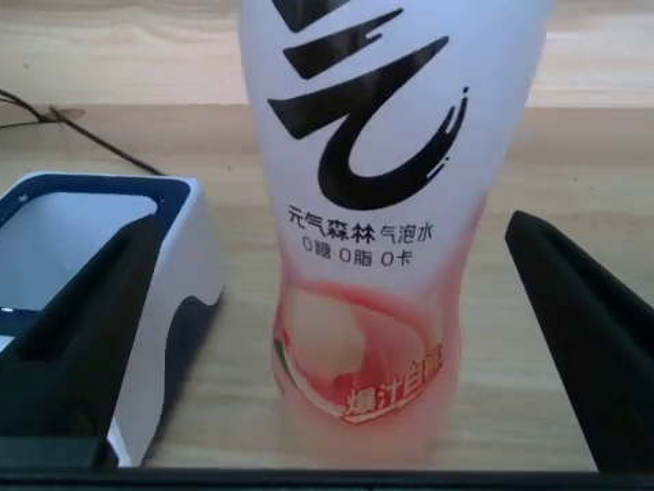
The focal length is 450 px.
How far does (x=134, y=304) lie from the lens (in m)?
0.10

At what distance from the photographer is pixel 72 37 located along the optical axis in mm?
467

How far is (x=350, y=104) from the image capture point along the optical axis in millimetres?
82

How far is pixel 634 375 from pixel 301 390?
9.0cm

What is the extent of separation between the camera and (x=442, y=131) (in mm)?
86

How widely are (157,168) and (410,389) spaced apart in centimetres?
31.1

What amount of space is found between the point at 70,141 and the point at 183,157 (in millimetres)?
130

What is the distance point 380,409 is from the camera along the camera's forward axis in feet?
0.44

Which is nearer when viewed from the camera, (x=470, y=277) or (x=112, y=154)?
(x=470, y=277)

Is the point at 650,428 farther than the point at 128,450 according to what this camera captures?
No

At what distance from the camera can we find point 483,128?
89mm

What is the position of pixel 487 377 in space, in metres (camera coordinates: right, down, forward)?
(0.071, 0.059, 0.202)

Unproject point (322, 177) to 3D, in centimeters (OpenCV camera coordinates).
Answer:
(-0.1, -1.4, 9.3)

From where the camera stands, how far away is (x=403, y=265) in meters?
0.11

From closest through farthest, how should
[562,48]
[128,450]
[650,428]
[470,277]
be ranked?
1. [650,428]
2. [128,450]
3. [470,277]
4. [562,48]

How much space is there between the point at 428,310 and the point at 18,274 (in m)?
0.17

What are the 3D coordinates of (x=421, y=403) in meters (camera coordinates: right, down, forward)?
(0.029, 0.048, 0.137)

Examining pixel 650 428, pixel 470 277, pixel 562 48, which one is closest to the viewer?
pixel 650 428

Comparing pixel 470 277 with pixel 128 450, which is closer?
pixel 128 450

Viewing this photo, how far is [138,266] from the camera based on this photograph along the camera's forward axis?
101mm

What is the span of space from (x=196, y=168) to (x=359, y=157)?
30.3 centimetres

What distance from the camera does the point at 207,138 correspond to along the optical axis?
0.41m

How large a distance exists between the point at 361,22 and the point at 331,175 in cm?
2.9
